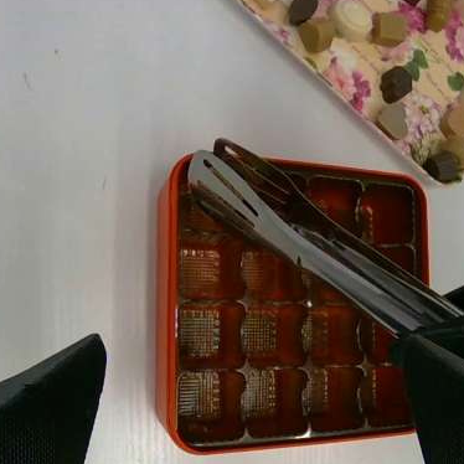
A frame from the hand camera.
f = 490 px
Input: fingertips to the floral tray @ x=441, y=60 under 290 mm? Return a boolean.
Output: false
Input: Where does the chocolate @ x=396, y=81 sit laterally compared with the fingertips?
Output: right by 11.1 cm
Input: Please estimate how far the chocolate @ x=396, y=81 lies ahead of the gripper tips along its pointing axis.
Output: 29.3 cm
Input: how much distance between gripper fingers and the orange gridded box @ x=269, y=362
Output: 19.1 cm
